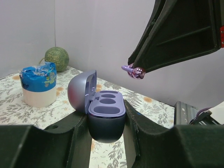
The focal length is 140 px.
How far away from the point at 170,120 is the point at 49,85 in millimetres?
472

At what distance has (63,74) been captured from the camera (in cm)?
70.4

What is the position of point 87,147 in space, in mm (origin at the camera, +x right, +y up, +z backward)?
(-17, -49, -106)

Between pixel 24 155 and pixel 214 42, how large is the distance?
161 millimetres

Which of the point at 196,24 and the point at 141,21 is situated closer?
the point at 196,24

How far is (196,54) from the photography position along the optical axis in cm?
13.5

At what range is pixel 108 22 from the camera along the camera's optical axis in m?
0.636

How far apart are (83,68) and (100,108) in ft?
2.401

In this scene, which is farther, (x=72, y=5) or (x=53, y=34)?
(x=53, y=34)

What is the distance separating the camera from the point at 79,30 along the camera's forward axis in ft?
2.349

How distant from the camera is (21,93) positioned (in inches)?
20.44

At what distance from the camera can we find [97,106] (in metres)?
0.100

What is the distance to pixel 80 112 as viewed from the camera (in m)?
0.101

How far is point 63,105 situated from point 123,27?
16.69 inches

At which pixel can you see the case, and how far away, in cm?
(106, 117), 8.7 cm

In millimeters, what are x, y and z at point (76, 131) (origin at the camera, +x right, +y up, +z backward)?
(-17, -25, -73)

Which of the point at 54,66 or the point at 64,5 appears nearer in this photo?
the point at 54,66

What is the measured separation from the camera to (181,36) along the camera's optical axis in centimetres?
13.3
